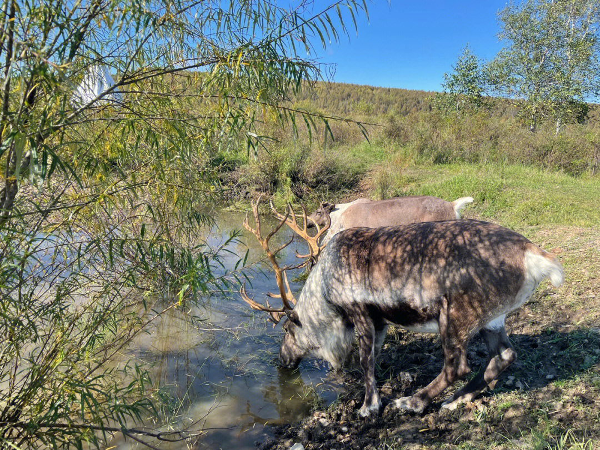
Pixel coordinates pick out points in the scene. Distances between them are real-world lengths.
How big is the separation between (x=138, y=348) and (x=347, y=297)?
285cm

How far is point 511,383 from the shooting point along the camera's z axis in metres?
3.27

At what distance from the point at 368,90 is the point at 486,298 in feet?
167

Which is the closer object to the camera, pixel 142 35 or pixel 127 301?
pixel 142 35

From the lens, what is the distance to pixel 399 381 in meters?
3.78

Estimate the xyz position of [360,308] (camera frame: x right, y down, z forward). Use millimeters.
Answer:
(556, 764, 3439)

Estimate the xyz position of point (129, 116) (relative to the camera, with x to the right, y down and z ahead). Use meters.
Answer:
(-1.16, -0.74, 2.56)

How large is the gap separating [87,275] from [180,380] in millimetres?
1768

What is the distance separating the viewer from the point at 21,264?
88.1 inches

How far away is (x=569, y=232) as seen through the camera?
6.18 metres

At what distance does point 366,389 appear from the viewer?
3.44m

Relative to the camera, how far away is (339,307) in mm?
3627

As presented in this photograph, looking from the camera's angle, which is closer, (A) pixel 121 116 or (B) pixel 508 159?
(A) pixel 121 116

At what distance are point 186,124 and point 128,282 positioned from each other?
1.36m

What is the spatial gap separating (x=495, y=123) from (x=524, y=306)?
38.8ft

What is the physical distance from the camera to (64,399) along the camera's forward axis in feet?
8.14

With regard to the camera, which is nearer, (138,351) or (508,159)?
(138,351)

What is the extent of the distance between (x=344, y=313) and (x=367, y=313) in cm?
30

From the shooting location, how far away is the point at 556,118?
14.6m

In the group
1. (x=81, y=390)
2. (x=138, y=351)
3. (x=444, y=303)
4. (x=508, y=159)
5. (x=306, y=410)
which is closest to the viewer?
(x=81, y=390)

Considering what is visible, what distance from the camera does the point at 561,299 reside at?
14.1 ft

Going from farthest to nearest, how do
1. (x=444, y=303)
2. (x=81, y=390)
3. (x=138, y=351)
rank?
(x=138, y=351) > (x=444, y=303) > (x=81, y=390)

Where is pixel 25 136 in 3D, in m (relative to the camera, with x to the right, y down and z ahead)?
(-1.19, -0.38, 1.63)
